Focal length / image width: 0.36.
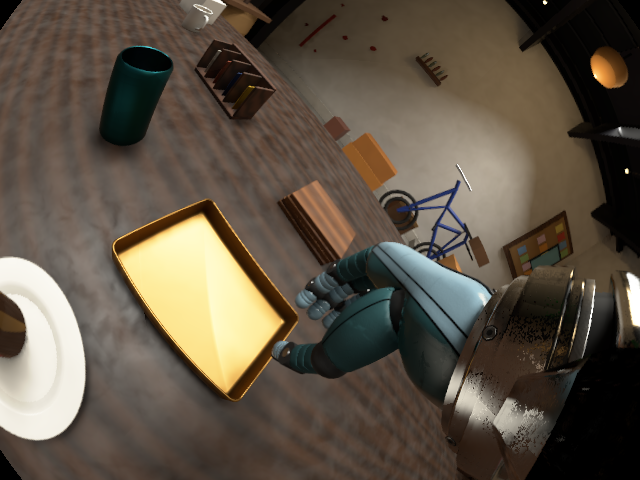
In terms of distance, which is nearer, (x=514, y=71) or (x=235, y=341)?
(x=235, y=341)

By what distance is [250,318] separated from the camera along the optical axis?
11.74 inches

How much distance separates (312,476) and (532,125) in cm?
453.2

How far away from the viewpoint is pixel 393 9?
2.30m

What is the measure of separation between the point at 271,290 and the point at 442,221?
3959 mm

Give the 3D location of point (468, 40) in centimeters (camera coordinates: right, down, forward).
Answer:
(233.9, -314.2, 209.8)

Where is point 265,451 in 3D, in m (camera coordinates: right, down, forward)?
(-0.071, 0.276, 0.205)

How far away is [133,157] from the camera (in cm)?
25.1

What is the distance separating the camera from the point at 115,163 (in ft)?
0.74

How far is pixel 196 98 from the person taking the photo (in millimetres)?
404

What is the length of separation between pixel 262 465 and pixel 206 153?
0.50 meters

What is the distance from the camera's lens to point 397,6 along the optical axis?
7.366ft

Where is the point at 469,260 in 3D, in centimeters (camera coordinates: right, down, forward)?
(276.3, 37.9, 363.3)

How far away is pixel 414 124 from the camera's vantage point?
3.14 metres

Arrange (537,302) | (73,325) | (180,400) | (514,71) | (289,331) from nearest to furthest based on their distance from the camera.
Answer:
(537,302) → (73,325) → (180,400) → (289,331) → (514,71)

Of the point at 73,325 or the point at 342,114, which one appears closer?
the point at 73,325

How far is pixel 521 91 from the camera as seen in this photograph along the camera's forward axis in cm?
208.4

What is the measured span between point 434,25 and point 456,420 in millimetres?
4468

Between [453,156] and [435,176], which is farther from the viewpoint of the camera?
[435,176]

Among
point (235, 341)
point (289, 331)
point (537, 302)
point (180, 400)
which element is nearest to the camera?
point (537, 302)

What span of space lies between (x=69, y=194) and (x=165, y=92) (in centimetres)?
31.2

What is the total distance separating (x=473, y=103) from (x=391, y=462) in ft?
13.49

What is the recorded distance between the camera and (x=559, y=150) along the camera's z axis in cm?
211.9
